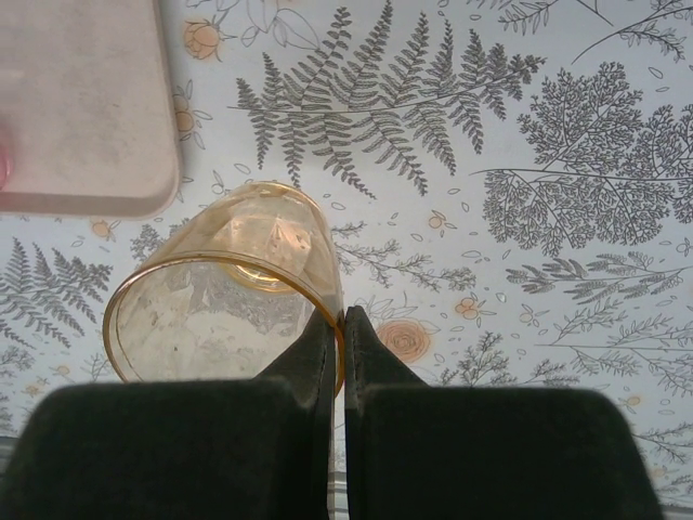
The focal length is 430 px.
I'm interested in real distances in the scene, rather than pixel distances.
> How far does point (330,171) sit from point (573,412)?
approx. 22.2 centimeters
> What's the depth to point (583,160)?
approx. 23.2 centimeters
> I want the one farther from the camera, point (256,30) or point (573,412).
point (256,30)
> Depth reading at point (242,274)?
approx. 17.9 centimeters
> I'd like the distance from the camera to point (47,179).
approx. 25.6 centimeters
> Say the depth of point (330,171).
approx. 24.5 centimeters
